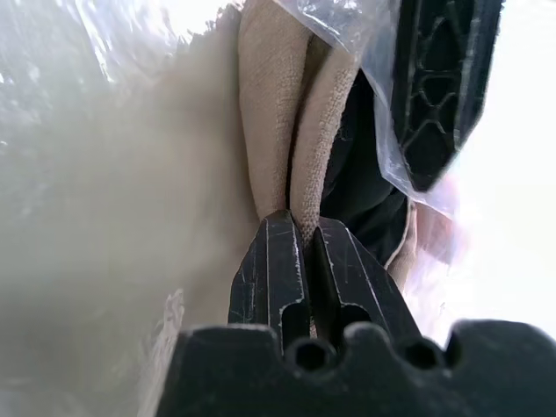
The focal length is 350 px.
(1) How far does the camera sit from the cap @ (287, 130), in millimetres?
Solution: 97 mm
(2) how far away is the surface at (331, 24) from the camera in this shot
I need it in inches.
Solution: 3.5 in
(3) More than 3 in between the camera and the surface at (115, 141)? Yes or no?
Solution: yes
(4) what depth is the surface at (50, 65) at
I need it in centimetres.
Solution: 8.8 cm
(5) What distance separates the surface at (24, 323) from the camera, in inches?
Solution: 3.2 in
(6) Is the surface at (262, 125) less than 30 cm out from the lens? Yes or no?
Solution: yes
